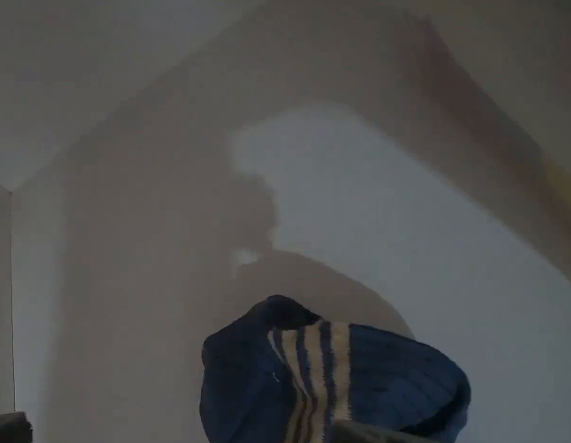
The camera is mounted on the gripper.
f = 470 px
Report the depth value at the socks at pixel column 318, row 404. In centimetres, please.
19

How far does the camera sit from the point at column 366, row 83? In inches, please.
14

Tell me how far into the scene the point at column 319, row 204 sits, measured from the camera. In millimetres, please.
319

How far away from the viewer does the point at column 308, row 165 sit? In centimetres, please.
34

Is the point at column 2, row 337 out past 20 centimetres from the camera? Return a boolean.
True

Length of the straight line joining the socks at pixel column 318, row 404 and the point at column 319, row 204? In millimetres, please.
155

